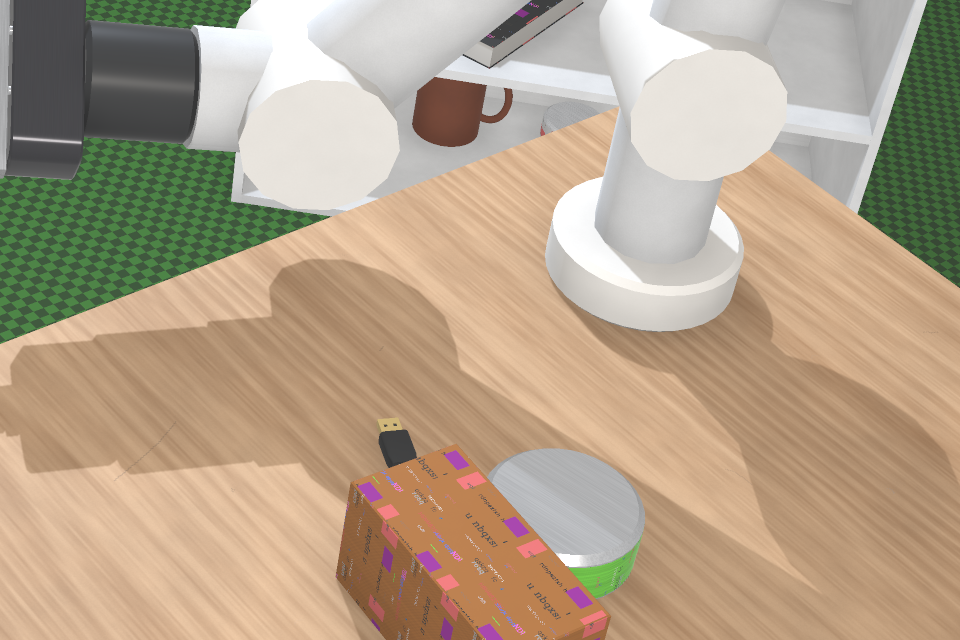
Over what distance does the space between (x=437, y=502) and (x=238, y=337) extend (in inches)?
8.81

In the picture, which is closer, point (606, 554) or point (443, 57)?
point (606, 554)

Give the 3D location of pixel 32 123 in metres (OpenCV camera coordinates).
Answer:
(-0.237, -0.104, 1.159)

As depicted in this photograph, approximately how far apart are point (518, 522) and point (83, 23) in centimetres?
36.9

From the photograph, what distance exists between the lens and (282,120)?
118.8 cm

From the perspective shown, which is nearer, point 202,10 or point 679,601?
point 679,601

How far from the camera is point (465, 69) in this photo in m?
2.61

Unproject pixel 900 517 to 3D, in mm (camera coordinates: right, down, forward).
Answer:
(230, 108, 1200)

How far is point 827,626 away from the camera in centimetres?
112.8

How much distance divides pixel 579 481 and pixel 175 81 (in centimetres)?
30.7

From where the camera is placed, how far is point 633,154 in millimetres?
1248

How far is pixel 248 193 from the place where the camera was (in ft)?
8.97

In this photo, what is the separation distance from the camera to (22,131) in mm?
1156

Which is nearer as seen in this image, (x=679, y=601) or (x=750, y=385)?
(x=679, y=601)

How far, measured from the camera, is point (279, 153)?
1.20 meters

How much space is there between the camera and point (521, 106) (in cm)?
297.8

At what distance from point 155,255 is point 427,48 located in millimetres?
1496
